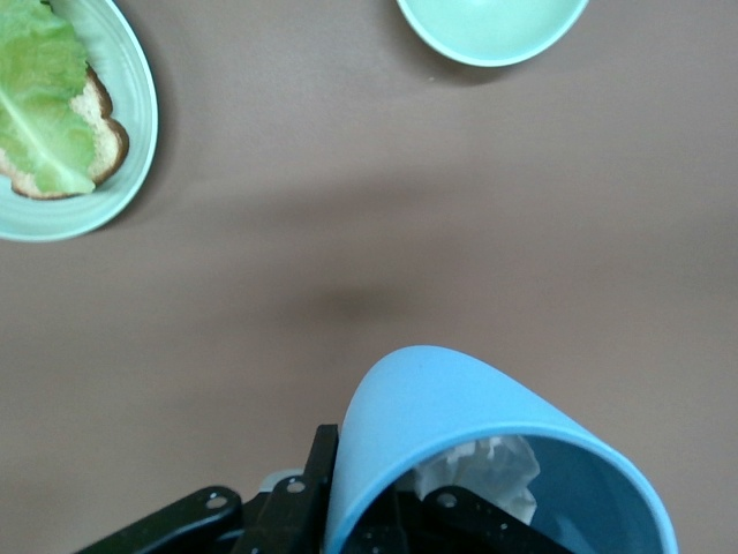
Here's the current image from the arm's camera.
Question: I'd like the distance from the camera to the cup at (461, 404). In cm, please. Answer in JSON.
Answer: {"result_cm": 11.3}

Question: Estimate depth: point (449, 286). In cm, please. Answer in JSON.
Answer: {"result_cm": 39.4}

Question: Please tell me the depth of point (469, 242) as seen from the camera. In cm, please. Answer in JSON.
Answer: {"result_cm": 38.2}

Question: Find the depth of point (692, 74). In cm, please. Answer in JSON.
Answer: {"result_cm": 35.1}

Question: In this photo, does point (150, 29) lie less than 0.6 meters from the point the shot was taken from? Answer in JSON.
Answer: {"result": true}

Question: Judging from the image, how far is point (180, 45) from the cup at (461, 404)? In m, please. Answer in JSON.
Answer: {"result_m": 0.330}

